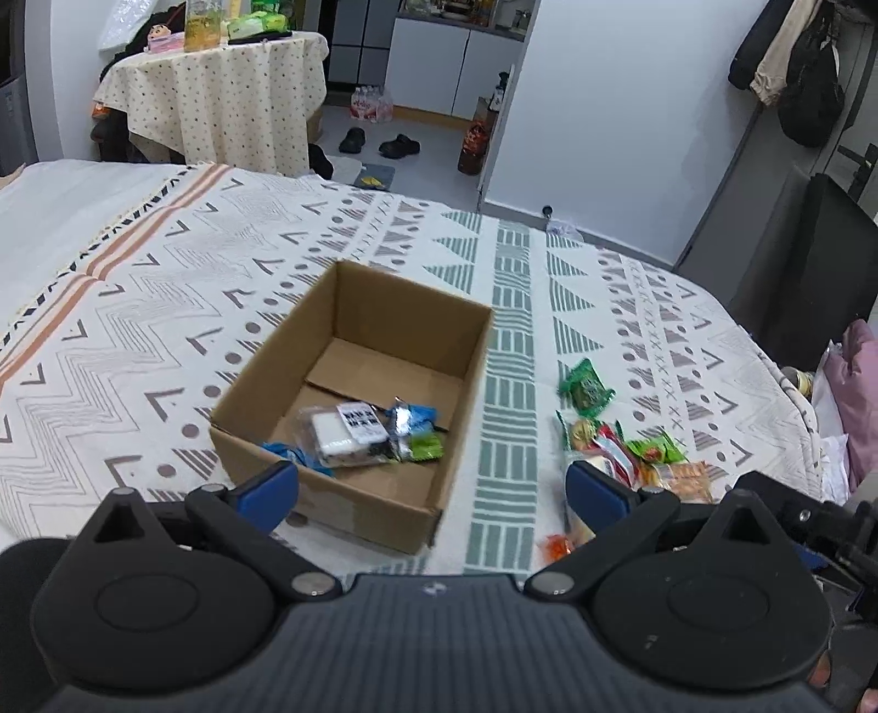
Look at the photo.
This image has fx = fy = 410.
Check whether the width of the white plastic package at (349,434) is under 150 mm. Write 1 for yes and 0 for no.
1
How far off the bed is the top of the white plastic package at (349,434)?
Its top is 41 mm up.
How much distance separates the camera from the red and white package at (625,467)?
The red and white package at (625,467) sits about 348 mm away.
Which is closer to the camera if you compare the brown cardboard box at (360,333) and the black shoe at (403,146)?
The brown cardboard box, I think.
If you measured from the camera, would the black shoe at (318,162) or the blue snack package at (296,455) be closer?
The blue snack package.
